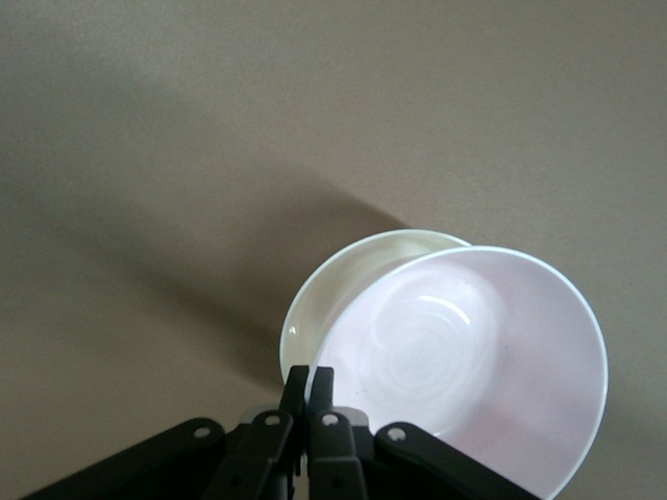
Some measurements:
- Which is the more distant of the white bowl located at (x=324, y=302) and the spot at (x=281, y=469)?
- Of the two, the white bowl located at (x=324, y=302) and the spot at (x=281, y=469), the farther is the white bowl located at (x=324, y=302).
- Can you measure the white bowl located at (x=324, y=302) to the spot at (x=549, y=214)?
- The direct distance between the white bowl located at (x=324, y=302) and the spot at (x=549, y=214) works out to 138mm.
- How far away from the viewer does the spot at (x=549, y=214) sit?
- Relative to the camera, the spot at (x=549, y=214) sits at a depth of 230mm.
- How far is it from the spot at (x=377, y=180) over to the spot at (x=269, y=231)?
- The spot at (x=377, y=180) and the spot at (x=269, y=231) are 64mm apart.
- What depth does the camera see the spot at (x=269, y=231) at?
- The camera's distance to the spot at (x=269, y=231) comes out to 214mm.
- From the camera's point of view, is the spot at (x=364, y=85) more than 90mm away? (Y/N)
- Y
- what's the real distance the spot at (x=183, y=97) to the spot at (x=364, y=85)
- The distance separating the spot at (x=183, y=97) and the spot at (x=364, y=85) is roughly 89mm.
